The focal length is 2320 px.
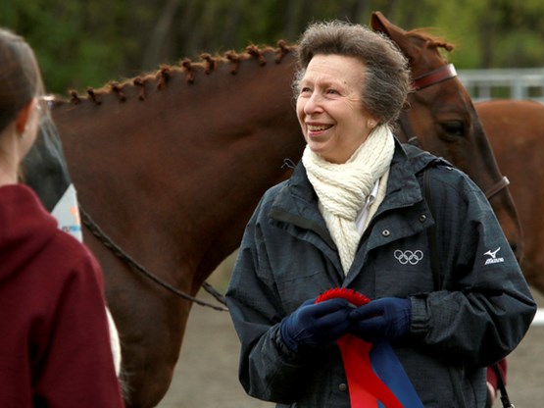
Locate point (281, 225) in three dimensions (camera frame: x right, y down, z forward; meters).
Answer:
(0.02, 0.05, 5.75)

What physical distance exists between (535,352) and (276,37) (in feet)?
99.9

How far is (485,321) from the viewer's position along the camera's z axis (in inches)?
215

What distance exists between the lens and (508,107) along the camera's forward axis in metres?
13.5

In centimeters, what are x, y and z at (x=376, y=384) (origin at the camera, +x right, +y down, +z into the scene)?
(25, 42, 545)

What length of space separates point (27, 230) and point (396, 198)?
180 centimetres

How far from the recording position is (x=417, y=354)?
5.57m

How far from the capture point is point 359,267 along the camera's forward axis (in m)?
5.54

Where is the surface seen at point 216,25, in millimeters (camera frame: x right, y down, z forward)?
(-1256, -3999, 52222)

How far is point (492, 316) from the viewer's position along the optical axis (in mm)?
5530

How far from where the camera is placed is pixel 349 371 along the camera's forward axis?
18.1ft

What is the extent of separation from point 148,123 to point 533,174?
16.6 ft

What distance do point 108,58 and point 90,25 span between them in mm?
2119

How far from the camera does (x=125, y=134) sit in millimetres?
8486

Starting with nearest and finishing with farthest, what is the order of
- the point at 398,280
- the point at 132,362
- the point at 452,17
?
the point at 398,280
the point at 132,362
the point at 452,17

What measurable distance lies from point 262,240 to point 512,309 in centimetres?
67

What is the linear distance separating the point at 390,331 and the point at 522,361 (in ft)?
49.5

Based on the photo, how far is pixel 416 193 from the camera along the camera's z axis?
560cm

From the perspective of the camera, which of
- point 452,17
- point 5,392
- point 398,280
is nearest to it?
point 5,392

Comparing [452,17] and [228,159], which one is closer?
[228,159]

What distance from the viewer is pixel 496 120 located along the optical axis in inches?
524

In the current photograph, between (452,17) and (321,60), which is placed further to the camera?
(452,17)

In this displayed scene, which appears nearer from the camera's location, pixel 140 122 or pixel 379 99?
pixel 379 99
